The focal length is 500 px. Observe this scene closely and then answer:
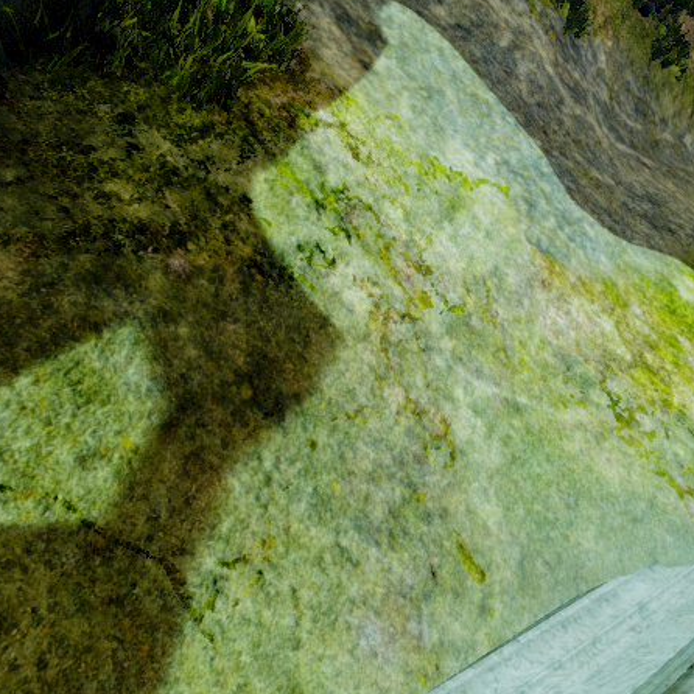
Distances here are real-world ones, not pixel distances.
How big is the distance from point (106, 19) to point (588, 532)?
4163 millimetres

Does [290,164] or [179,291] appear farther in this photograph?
[290,164]

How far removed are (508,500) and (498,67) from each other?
5880 millimetres

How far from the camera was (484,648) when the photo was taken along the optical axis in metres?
2.55

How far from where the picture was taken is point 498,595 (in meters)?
2.79

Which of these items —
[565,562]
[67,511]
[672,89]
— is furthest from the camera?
[672,89]

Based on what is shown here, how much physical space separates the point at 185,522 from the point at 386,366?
157 centimetres

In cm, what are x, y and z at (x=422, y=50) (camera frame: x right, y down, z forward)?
(79, -319, 591)

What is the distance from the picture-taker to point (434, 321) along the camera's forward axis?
3.62 metres

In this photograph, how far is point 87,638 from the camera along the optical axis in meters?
1.58

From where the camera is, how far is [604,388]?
4.30 metres

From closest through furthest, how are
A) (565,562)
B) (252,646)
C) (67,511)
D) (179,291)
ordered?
1. (67,511)
2. (252,646)
3. (179,291)
4. (565,562)

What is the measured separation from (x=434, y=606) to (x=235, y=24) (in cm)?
381

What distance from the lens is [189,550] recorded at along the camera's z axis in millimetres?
1930

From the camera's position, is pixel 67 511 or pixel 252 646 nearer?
pixel 67 511

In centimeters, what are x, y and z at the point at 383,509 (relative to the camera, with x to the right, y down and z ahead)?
(19, 87, 260)

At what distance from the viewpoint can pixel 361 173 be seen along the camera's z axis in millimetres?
3959

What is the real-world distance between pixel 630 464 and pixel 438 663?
236 centimetres

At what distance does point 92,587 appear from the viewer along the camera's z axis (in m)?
1.65

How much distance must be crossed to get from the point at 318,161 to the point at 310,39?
155cm

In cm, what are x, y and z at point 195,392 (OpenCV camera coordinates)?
(-69, 21, 220)

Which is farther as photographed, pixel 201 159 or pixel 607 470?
pixel 607 470

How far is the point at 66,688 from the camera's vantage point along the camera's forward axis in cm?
148
